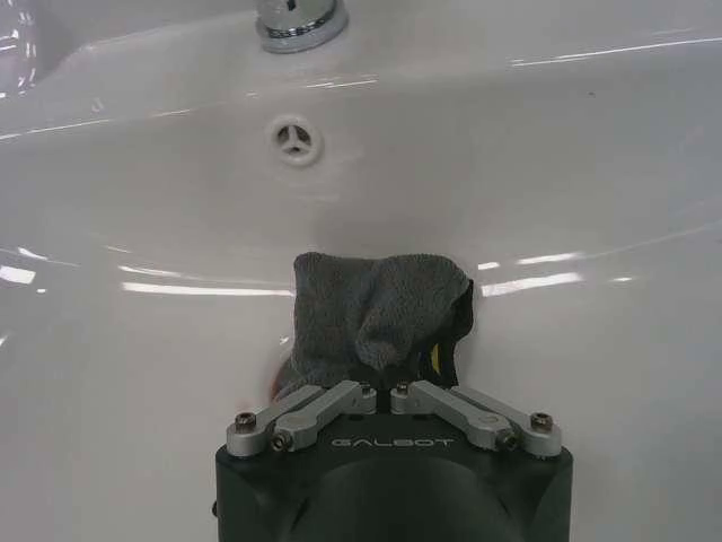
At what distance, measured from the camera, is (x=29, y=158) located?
0.251m

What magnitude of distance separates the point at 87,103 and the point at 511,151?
23.4cm

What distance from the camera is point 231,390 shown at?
0.851ft

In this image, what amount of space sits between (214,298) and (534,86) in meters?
0.212

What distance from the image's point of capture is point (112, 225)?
0.881 ft

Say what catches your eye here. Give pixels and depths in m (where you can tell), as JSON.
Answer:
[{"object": "chrome tap", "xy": [299, 23], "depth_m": 0.218}, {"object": "towel", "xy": [378, 311]}]

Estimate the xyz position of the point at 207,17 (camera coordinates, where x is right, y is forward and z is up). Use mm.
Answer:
(-91, 266, 158)

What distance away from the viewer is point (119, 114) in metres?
0.233

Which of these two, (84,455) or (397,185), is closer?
(397,185)

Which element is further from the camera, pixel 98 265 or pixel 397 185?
pixel 98 265

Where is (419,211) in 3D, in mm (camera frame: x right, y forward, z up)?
(33, 228, 32)

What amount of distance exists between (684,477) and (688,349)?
5.9 centimetres

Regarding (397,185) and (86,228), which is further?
(86,228)

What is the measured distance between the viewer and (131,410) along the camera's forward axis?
0.267m

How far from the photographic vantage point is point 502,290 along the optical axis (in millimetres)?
239

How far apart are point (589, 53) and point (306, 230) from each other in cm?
16.0

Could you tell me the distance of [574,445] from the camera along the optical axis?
206mm

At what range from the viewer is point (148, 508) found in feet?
0.779
